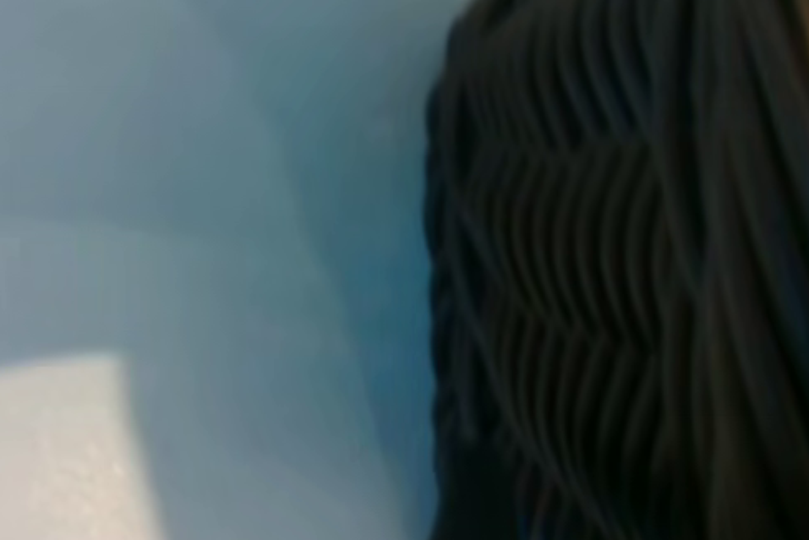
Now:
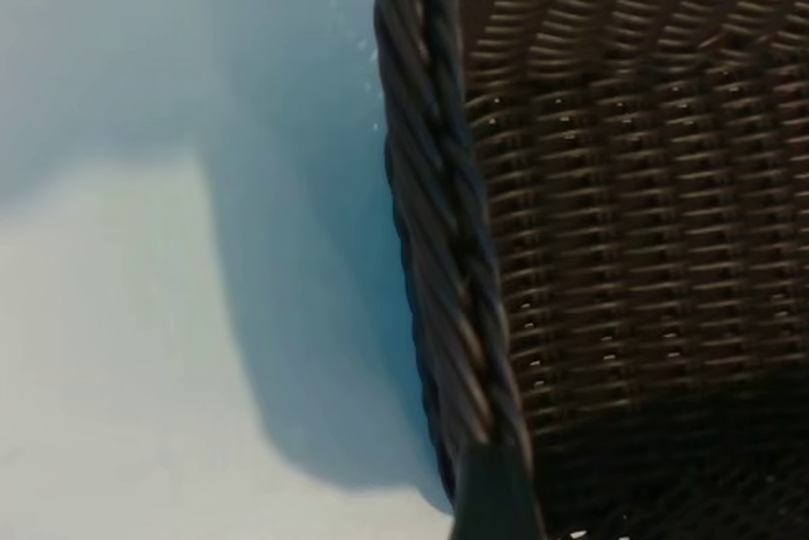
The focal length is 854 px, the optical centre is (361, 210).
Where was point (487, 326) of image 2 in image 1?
moved
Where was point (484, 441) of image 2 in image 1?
on the gripper
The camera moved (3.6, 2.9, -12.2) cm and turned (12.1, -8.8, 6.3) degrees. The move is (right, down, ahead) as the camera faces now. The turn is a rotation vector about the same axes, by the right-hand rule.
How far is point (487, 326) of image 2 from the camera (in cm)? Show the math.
In image 1: it moved, so can't triangulate
Depth ≈ 9.8 cm
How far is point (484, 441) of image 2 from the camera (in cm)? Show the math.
In image 1: it moves with the camera, so can't triangulate
Depth ≈ 9.5 cm
